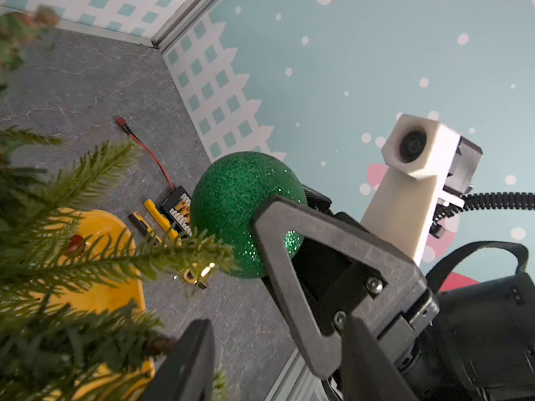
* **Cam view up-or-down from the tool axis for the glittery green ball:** Up
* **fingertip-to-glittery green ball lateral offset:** Left: 0.4 inches
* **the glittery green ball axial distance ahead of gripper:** 2.8 inches
